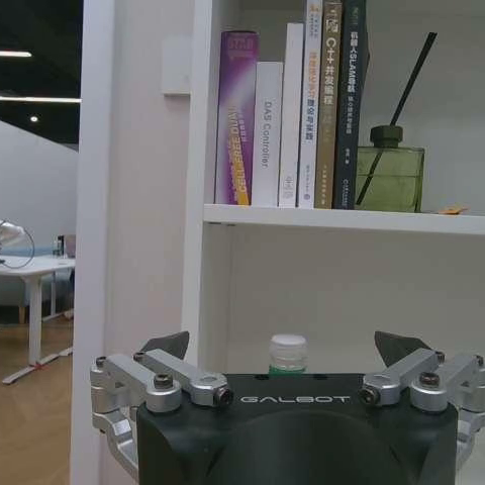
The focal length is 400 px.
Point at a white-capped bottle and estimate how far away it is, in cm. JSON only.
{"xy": [288, 354], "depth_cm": 42.5}
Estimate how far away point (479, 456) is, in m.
0.583
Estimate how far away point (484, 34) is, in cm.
60.5
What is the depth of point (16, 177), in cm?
407.6
